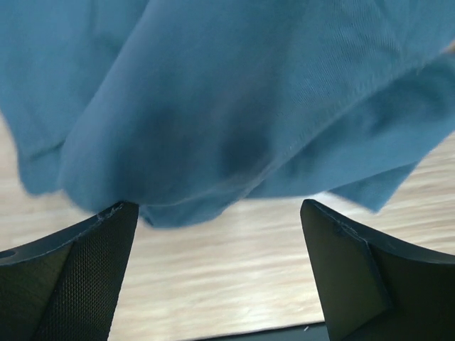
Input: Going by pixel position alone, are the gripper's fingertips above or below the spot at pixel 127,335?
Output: The gripper's fingertips appear above the spot at pixel 127,335 in the 2D image.
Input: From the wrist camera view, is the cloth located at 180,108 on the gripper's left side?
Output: yes
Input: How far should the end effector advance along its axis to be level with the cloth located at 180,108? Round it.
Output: Looks like 4 centimetres.
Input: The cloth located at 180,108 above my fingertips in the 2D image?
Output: Yes.
